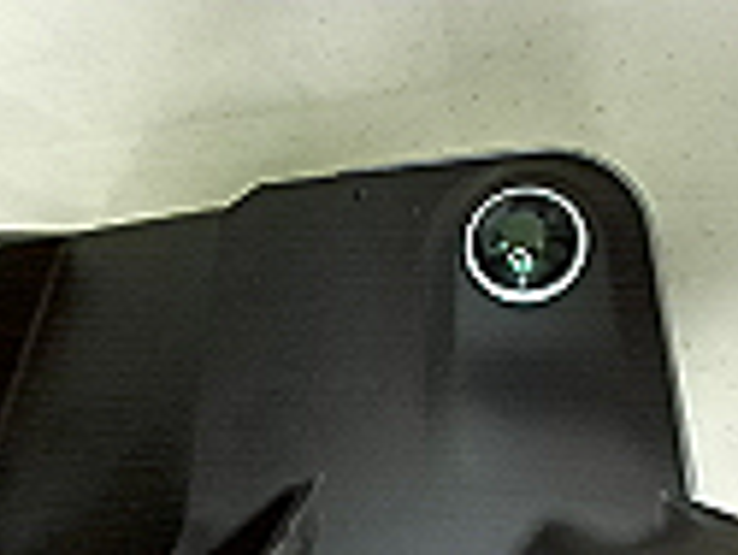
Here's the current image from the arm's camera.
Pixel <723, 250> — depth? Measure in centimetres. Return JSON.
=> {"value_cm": 44.6}
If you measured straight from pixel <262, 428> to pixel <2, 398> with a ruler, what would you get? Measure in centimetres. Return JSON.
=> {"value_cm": 23.0}
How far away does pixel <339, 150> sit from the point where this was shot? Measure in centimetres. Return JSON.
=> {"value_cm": 61.5}
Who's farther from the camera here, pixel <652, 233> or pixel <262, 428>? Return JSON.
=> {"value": "pixel <262, 428>"}
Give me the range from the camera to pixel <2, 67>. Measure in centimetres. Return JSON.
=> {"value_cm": 85.8}
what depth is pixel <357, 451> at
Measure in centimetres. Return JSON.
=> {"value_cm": 24.2}
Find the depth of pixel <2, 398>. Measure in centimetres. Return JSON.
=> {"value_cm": 38.1}
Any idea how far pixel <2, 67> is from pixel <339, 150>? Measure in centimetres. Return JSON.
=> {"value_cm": 60.6}
